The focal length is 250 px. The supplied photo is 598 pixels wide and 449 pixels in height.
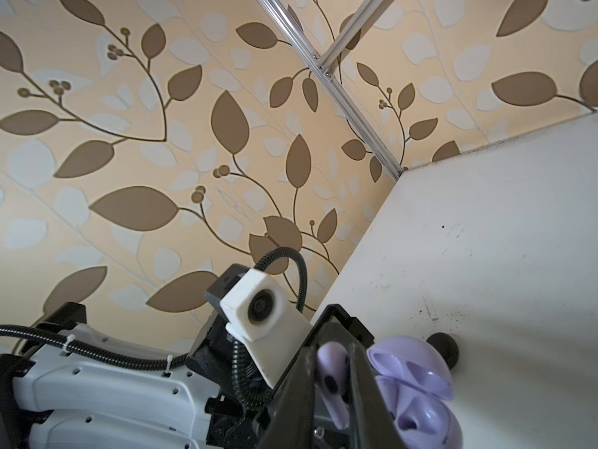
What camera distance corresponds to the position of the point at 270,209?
728mm

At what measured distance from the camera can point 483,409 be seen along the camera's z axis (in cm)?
27.2

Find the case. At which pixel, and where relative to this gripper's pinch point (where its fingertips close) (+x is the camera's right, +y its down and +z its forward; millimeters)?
(421, 424), offset (45, 37, 16)

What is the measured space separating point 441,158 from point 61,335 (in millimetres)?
865

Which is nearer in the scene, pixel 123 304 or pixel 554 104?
pixel 554 104

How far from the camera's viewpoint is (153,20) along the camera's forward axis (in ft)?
2.110

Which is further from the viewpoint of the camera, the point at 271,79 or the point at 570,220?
the point at 271,79

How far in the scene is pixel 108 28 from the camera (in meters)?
0.611

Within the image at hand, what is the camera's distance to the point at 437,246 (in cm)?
48.8

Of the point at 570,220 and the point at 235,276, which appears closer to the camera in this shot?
the point at 235,276

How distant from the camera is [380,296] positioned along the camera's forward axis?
52.8 cm

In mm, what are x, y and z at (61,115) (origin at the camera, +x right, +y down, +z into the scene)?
(-477, -208, 576)

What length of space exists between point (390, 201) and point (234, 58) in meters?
0.591

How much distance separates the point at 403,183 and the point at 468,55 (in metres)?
0.356

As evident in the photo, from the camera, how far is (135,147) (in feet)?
2.032

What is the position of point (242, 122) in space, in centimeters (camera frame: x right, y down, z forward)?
(-14.9, -26.2, 71.0)

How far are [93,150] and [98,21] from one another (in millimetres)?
271

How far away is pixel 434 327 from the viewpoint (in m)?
0.382
